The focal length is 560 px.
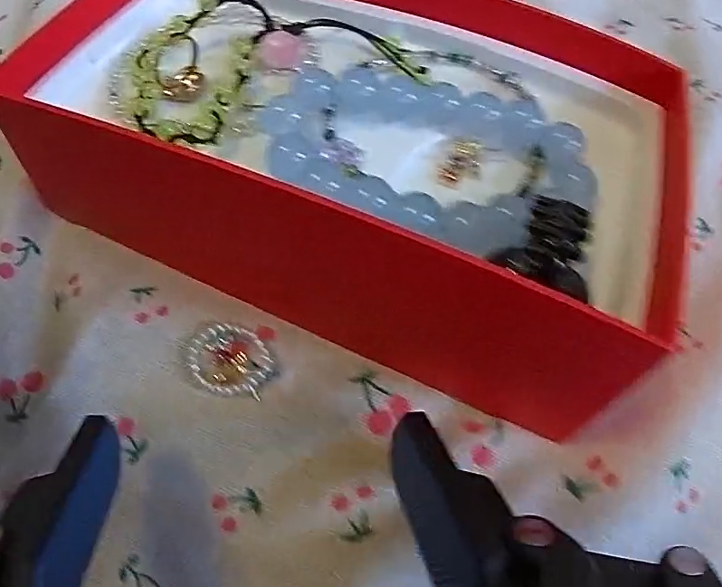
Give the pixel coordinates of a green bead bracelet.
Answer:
[191,80]

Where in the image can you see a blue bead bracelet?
[426, 151]

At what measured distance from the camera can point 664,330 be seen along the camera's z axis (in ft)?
0.305

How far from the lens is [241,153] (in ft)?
0.425

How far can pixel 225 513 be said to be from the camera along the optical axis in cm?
12.4

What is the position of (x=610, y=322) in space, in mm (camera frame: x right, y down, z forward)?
(43, 5, 90)

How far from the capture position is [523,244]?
110 mm

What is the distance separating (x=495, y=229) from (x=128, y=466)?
10.6cm

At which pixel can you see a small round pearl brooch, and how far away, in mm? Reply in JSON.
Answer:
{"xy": [230, 360], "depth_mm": 142}

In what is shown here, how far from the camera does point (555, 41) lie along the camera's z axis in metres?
0.141

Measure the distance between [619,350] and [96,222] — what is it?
0.144 metres

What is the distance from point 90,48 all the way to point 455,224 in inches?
4.89

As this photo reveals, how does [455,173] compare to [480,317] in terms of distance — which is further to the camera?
[455,173]

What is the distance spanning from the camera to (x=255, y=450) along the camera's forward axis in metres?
0.132

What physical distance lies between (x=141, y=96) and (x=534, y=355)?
12.1cm

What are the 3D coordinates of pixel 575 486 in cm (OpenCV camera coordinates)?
(5.5, 4.7, 12.5)

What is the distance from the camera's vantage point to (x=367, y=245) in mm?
103

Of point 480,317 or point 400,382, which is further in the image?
point 400,382

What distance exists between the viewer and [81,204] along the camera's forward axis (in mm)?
148

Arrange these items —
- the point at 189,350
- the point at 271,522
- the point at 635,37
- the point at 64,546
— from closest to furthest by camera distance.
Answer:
the point at 64,546 < the point at 271,522 < the point at 189,350 < the point at 635,37

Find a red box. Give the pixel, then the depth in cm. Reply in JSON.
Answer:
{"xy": [308, 252], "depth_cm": 11.5}
